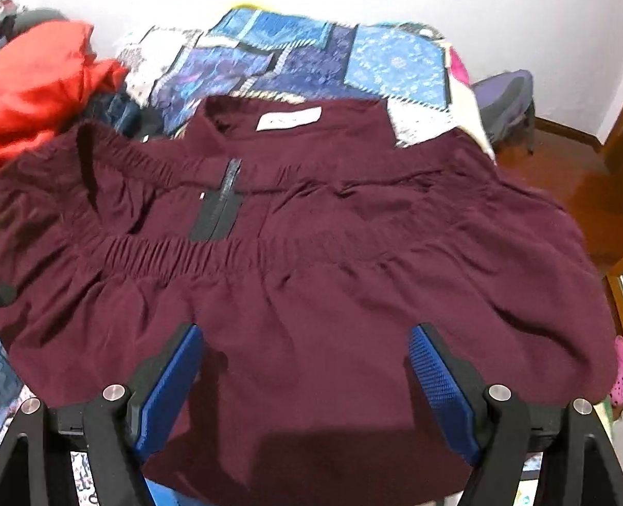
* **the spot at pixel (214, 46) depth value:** 499 millimeters
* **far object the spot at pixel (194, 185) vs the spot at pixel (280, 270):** the spot at pixel (194, 185)
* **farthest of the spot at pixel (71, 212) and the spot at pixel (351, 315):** the spot at pixel (71, 212)
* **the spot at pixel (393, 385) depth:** 140 millimeters
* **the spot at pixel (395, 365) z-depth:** 148 millimeters
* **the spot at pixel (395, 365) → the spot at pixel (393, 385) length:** 11 millimeters
